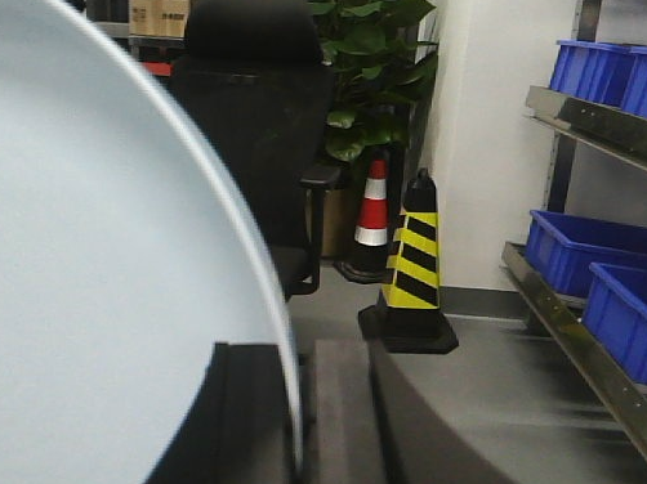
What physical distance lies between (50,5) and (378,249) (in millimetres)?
2757

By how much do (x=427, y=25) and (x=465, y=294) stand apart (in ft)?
4.467

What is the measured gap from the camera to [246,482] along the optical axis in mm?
78

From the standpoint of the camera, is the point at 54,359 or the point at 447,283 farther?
the point at 447,283

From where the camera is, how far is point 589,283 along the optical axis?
6.245 ft

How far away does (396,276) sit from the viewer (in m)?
2.285

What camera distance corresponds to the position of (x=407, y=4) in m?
2.765

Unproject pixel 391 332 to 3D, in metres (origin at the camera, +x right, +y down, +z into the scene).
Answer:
(0.243, 0.324, 2.323)

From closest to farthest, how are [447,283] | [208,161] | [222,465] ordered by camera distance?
[222,465] < [208,161] < [447,283]

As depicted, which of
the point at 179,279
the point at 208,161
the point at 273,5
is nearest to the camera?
the point at 208,161

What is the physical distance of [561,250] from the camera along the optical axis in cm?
194.7

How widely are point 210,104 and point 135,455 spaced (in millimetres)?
1778

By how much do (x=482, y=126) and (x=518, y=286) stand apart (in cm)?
59.9

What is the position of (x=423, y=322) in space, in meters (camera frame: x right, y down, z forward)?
(0.357, 0.286, 2.321)

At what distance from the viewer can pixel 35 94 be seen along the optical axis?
139 mm

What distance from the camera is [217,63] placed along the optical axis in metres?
1.861

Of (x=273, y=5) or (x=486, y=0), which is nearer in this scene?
(x=273, y=5)

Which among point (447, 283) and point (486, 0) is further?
point (447, 283)

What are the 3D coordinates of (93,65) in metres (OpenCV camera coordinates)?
(-0.046, -0.035, 0.123)

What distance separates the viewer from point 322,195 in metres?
1.670

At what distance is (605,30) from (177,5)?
1698 millimetres

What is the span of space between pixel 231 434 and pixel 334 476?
1.4 cm

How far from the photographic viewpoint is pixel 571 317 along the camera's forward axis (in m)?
1.790
